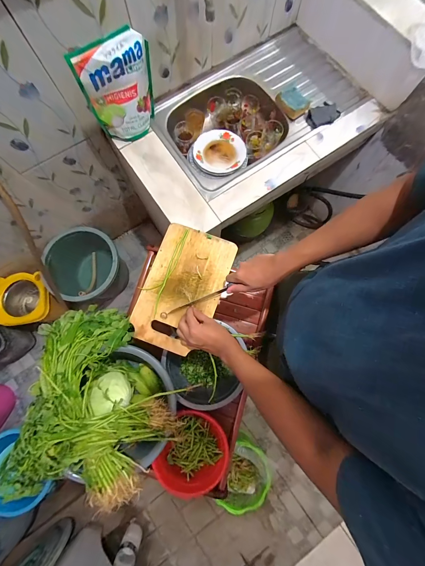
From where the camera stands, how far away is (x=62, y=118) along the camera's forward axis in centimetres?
70.1

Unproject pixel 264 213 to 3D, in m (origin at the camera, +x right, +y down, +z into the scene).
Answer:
(0.266, -0.359, 1.241)

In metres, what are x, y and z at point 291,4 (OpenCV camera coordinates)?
(0.256, -0.907, 0.786)

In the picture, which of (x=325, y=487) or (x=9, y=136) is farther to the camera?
(x=9, y=136)

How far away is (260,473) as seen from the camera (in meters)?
1.004

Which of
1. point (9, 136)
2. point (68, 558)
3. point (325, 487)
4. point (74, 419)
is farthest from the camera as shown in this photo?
point (68, 558)

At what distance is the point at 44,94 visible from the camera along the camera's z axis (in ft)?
2.062

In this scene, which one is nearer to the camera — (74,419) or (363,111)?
(74,419)

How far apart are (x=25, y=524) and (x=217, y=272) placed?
159.8cm

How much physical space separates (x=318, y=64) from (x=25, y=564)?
2210 millimetres

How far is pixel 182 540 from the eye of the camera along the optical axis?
1.167 metres

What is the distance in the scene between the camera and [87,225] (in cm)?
115.3

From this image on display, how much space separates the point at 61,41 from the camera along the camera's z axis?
0.562 m

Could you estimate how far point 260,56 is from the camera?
0.853 m

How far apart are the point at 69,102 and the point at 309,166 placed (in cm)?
73.3

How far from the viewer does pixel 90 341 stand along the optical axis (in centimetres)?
58.3

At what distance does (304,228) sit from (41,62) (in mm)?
1288

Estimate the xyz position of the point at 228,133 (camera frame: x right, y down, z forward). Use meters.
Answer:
(0.057, -0.524, 0.847)

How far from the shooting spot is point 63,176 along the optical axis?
863 millimetres

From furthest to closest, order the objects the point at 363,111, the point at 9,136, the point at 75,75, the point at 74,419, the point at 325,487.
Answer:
the point at 363,111
the point at 9,136
the point at 75,75
the point at 74,419
the point at 325,487

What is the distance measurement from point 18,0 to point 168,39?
0.356 metres

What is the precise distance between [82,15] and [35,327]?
4.228 feet

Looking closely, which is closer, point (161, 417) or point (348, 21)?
point (161, 417)
